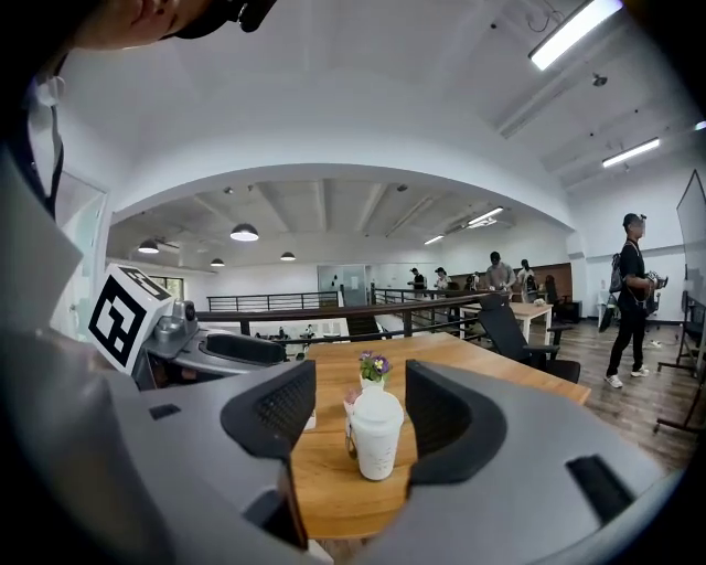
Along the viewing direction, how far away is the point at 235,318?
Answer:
Maybe 101.3 cm.
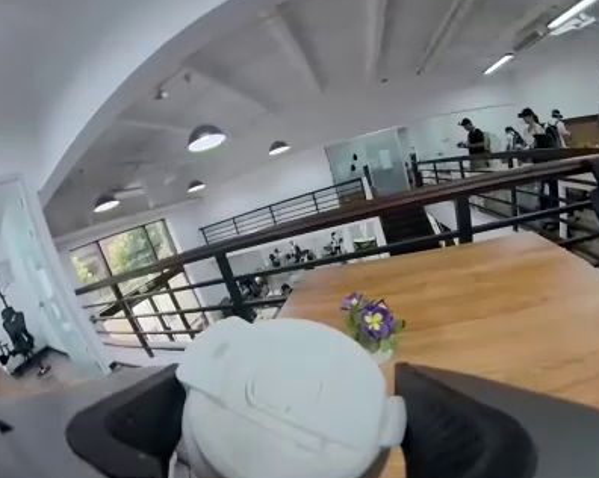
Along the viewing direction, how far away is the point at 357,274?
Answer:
Maybe 82.6 cm.
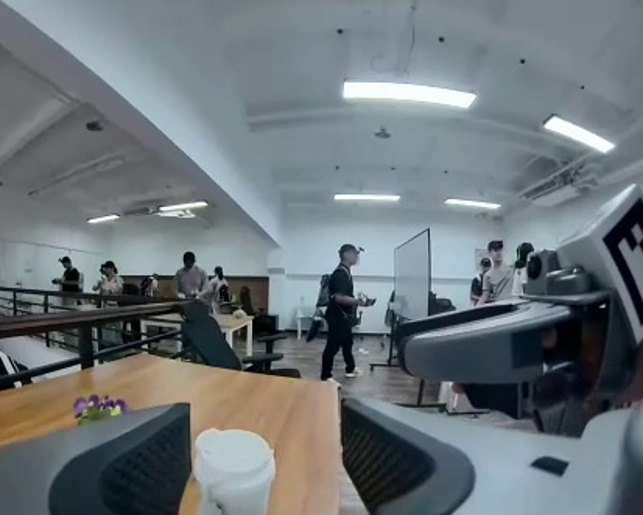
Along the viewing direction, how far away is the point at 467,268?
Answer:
Maybe 577.2 cm.
